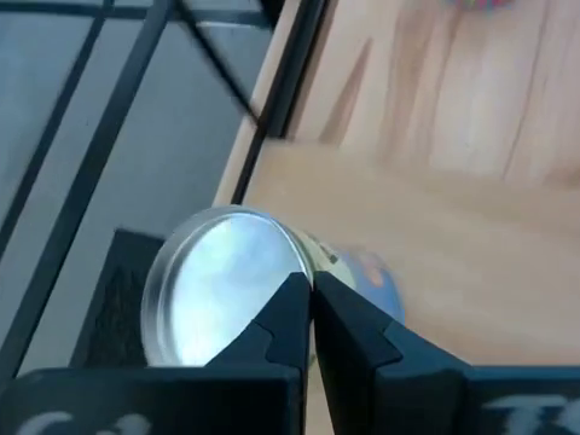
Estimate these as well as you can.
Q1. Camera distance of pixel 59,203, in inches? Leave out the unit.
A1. 55.6

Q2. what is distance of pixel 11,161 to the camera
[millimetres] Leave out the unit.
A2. 1543

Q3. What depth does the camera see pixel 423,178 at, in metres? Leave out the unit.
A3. 0.251

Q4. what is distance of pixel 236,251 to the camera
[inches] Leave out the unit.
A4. 4.8

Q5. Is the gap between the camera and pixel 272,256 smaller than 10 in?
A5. yes

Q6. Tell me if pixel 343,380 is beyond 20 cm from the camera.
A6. no

